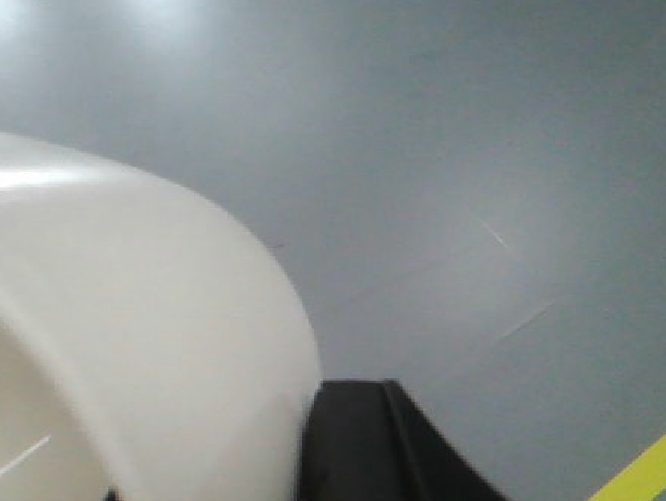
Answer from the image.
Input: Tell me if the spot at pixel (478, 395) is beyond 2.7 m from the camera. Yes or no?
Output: No
